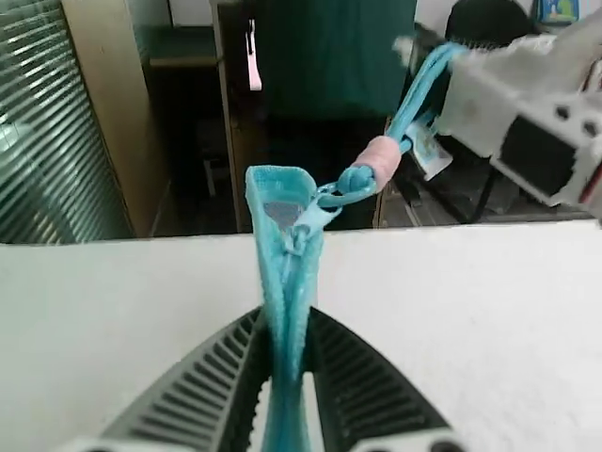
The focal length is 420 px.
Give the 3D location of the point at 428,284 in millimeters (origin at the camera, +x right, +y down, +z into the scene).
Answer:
(161, 72, 542)

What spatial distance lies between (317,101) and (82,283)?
0.70 metres

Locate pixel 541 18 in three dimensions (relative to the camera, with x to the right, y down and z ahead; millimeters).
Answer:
(1093, -955, 1937)

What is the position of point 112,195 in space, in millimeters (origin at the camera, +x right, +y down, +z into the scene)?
(-518, -89, 1168)

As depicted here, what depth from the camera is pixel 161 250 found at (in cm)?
62.3

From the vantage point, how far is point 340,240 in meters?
0.63

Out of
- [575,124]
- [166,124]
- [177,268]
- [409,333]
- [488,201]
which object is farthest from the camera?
[488,201]

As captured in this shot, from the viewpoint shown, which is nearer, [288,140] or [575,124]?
[575,124]

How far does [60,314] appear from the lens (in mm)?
520

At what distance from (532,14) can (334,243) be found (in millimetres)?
1938

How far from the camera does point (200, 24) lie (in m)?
1.88

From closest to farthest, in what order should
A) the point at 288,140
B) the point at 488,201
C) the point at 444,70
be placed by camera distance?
the point at 444,70
the point at 288,140
the point at 488,201

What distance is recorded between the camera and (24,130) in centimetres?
83.2

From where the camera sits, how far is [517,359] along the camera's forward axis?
1.451ft

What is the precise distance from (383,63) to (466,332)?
729mm

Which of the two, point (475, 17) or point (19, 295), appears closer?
point (19, 295)

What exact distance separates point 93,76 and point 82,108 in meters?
0.10

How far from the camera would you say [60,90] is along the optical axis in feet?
3.07

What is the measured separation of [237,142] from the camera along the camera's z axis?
1.28 metres

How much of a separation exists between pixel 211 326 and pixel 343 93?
28.35 inches

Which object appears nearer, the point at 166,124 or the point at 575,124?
the point at 575,124

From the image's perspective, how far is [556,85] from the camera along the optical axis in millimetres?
206

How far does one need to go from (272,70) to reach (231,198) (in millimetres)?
1093
